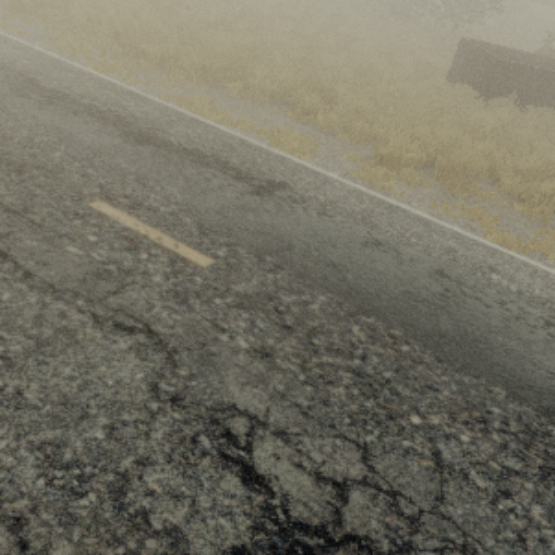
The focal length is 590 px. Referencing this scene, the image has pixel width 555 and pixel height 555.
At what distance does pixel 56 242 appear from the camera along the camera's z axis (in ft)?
17.6

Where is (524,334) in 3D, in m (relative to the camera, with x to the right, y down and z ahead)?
(2.44, 0.58, 5.77)

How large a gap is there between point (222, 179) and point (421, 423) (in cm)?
422

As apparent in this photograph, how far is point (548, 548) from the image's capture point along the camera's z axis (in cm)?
360

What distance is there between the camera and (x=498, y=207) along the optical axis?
31.3ft

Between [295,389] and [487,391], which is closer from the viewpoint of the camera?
[295,389]

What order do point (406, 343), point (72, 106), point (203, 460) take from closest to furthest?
point (203, 460) < point (406, 343) < point (72, 106)

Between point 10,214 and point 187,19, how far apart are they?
43.0 feet

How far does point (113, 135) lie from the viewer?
25.7ft

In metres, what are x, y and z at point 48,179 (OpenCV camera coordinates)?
(-2.42, -1.02, 6.33)

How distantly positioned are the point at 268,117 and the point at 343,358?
23.4 ft

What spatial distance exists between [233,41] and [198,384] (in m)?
11.2

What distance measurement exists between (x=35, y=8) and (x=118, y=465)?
13.4 m

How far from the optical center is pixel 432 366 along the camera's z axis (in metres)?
4.96

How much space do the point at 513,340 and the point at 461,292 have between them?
2.74 feet

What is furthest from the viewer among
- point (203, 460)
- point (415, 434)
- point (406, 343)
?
point (406, 343)

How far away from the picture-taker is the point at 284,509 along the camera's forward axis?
347 cm

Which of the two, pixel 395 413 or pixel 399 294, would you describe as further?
pixel 399 294

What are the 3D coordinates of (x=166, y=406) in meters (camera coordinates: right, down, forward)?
(-0.75, 0.88, 3.97)

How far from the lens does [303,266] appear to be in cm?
595

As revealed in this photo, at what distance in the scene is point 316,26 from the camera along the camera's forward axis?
63.7ft

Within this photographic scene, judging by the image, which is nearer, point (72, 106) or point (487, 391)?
point (487, 391)

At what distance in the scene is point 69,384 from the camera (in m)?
3.97
